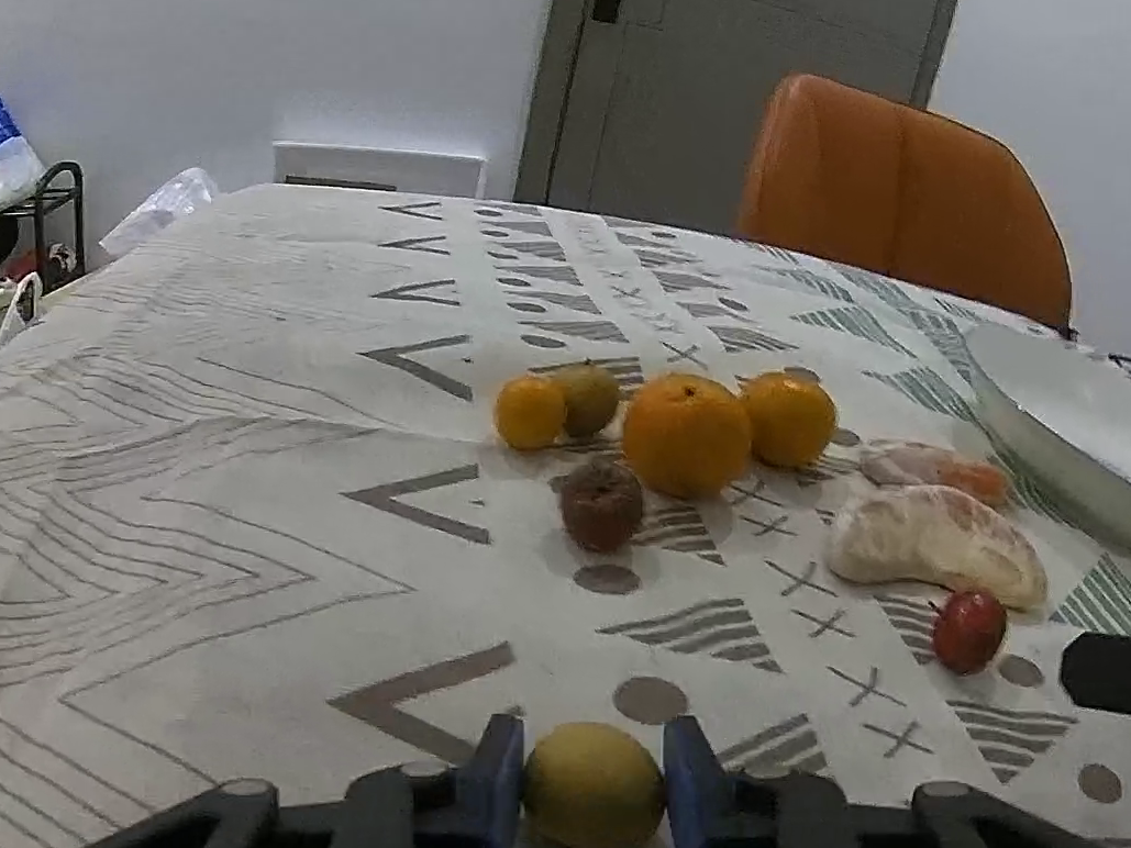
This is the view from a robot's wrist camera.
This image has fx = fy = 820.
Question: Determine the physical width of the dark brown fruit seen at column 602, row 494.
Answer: I'd put it at 25 millimeters.

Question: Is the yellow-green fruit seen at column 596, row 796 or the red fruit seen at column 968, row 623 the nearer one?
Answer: Closer: the yellow-green fruit

